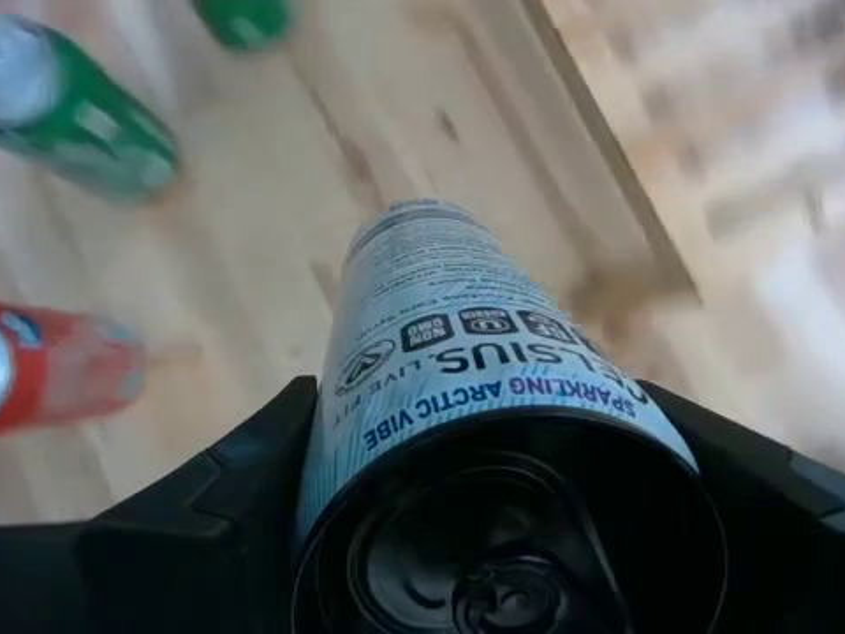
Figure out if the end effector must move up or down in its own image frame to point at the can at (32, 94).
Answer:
up
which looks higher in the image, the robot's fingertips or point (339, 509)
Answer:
the robot's fingertips
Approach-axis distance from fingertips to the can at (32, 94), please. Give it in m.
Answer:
0.187
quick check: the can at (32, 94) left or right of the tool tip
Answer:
left
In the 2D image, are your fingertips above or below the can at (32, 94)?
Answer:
below
